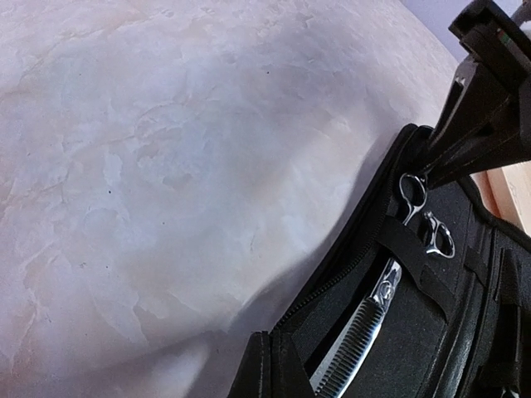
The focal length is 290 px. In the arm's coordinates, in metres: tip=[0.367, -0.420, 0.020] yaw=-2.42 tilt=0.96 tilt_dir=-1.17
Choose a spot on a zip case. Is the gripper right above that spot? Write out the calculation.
Zip case: at (413, 308)
Spot straight below the gripper: (258, 343)
Error right in the image ~ 0.082 m
Error up in the image ~ 0.009 m
Image right, in the arm's axes = (cos(yaw), sin(yaw)) = (cos(-2.42), sin(-2.42)) = (-0.751, -0.661)
Image up, in the arm's axes = (-sin(yaw), cos(yaw)) = (0.661, -0.751)
Move = error right * image right + error up * image up = 0.082 * (-0.751, -0.661) + 0.009 * (0.661, -0.751) = (-0.056, -0.061) m
Goal = tip + move = (0.367, -0.420) + (-0.056, -0.061) = (0.311, -0.481) m
Length of the move = sqrt((-0.056)**2 + (-0.061)**2) = 0.083 m
Lined up (within 0.02 m)? 0.083 >= 0.02, so no
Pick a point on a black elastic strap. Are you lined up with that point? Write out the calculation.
Black elastic strap: at (397, 238)
Spot straight below the gripper: (258, 343)
Error right in the image ~ 0.068 m
Error up in the image ~ 0.044 m
Image right, in the arm's axes = (cos(yaw), sin(yaw)) = (cos(-2.42), sin(-2.42)) = (-0.751, -0.661)
Image up, in the arm's axes = (-sin(yaw), cos(yaw)) = (0.661, -0.751)
Move = error right * image right + error up * image up = 0.068 * (-0.751, -0.661) + 0.044 * (0.661, -0.751) = (-0.022, -0.078) m
Goal = tip + move = (0.367, -0.420) + (-0.022, -0.078) = (0.345, -0.498) m
Length of the move = sqrt((-0.022)**2 + (-0.078)**2) = 0.081 m
Lined up (within 0.02 m)? 0.081 >= 0.02, so no
